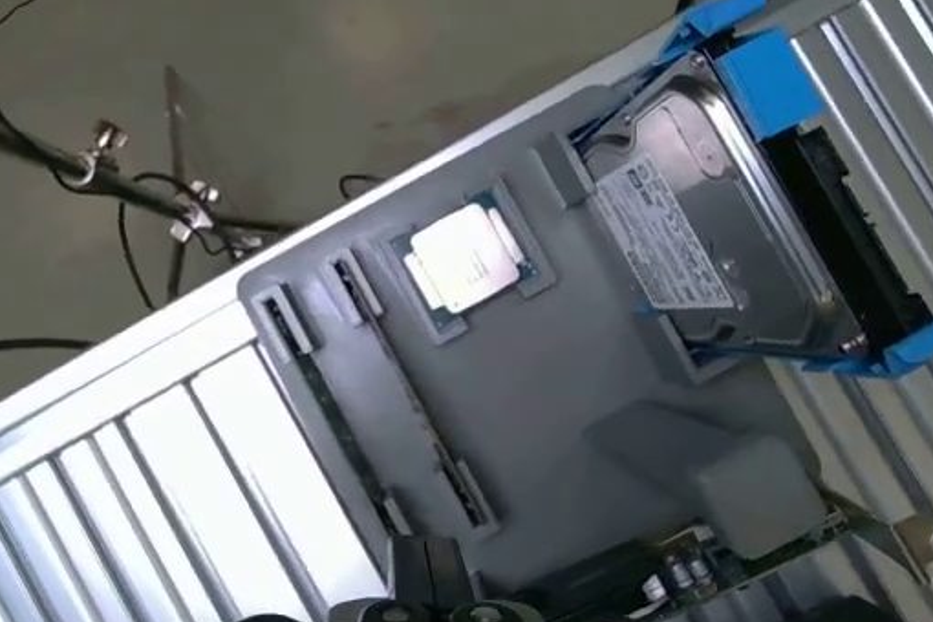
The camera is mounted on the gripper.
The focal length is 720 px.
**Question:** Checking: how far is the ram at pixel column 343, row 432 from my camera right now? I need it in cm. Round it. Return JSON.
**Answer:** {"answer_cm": 33}

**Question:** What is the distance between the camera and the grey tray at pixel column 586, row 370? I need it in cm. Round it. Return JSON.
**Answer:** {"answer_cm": 34}

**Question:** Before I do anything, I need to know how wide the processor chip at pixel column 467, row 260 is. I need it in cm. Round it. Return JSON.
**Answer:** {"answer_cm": 5}

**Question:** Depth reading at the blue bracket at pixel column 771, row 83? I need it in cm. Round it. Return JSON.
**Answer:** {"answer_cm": 19}

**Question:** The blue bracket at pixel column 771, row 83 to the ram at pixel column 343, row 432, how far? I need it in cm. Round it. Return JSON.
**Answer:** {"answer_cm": 22}

